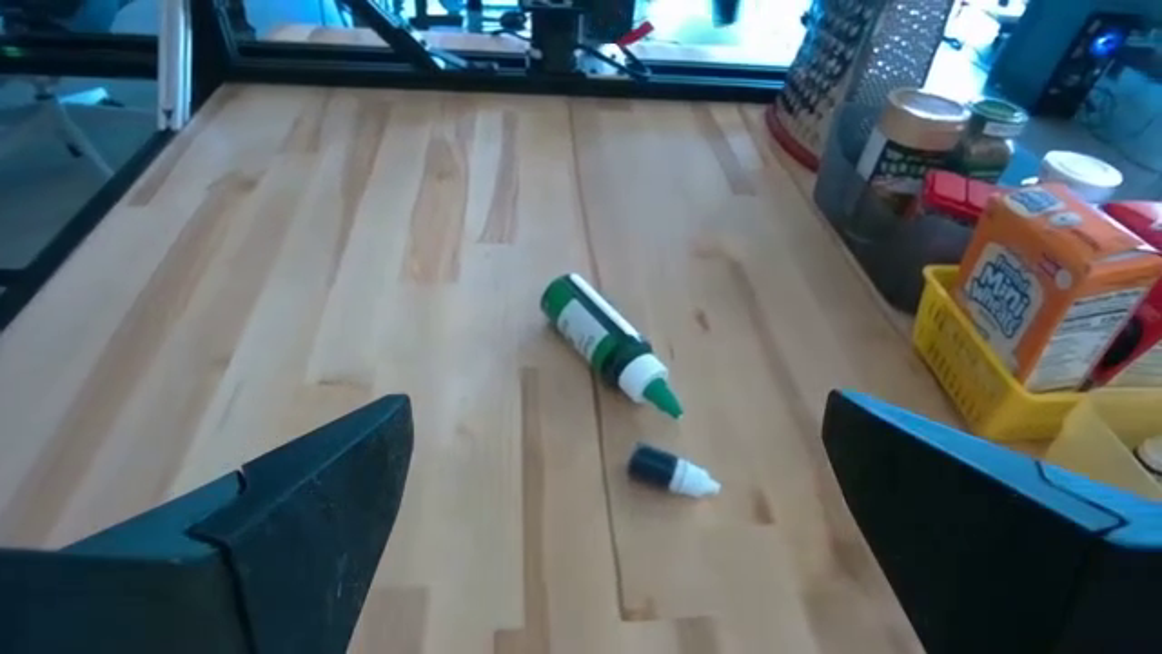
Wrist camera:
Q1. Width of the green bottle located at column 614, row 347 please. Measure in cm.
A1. 3.3 centimetres

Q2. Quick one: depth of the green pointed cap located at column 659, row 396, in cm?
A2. 33.6 centimetres

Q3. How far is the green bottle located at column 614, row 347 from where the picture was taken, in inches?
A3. 13.6 inches

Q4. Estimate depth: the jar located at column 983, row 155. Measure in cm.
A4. 45.2 centimetres

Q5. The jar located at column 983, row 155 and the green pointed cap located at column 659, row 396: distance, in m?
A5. 0.338 metres

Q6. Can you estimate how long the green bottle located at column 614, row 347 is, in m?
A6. 0.118 metres

